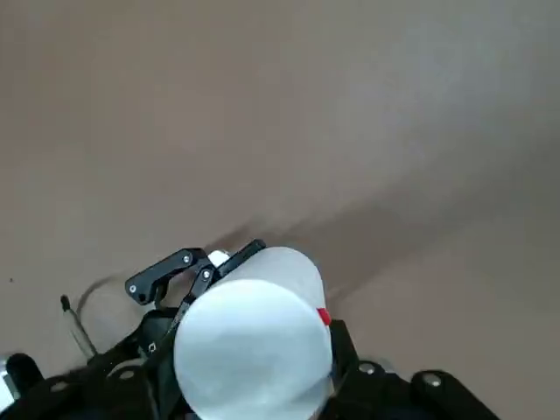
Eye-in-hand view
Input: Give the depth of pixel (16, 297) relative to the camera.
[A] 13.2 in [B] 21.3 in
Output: A
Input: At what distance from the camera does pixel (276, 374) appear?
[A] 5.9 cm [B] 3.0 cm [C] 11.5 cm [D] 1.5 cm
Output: C
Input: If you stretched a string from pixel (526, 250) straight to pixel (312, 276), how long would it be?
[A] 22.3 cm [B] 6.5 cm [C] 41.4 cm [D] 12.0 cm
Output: A
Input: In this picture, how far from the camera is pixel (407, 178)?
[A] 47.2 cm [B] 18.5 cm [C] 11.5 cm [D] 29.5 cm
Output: D
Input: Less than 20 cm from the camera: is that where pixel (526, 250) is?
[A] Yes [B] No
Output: B
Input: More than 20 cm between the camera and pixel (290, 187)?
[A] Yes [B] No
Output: A
